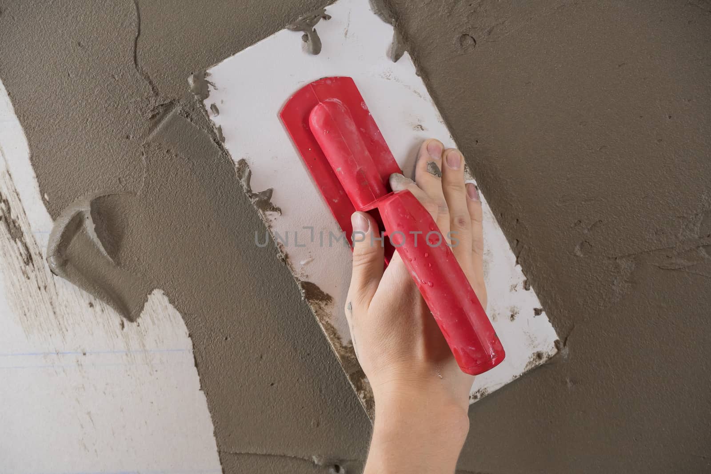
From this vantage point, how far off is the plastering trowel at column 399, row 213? 30.4 centimeters
